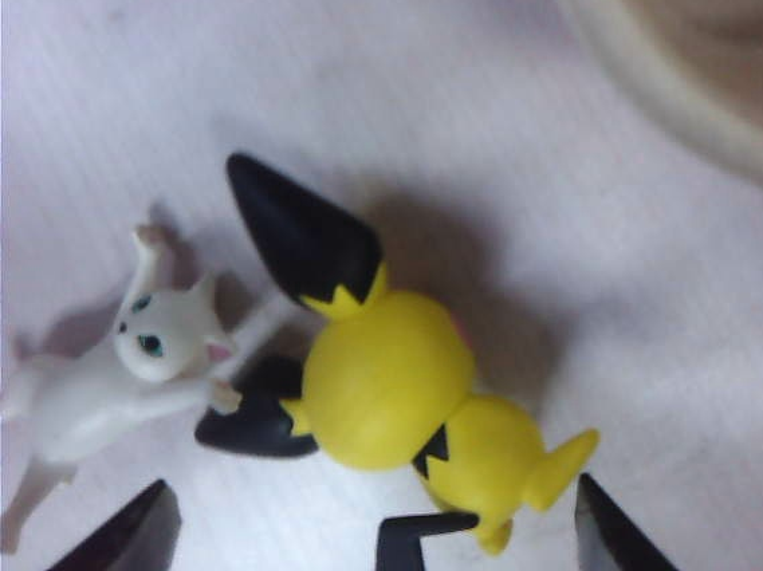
[request] Distance and direction, both horizontal and vertical, from the gripper's aim to the white animal doll?
[reply] 1.8 inches to the left and 0.1 inches up
[request] How far must the jaws travel forward to reach the level of the white animal doll?
[reply] about 0.8 inches
